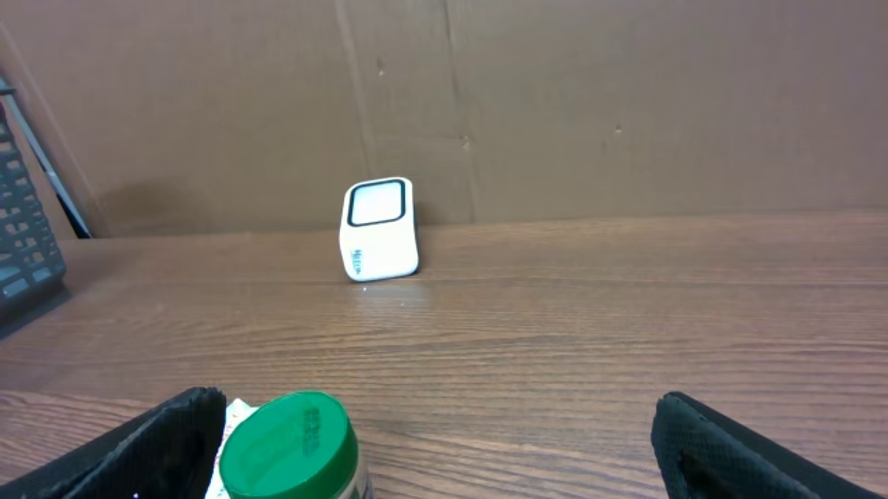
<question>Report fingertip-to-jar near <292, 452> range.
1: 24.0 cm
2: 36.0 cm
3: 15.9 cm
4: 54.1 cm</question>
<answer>3</answer>
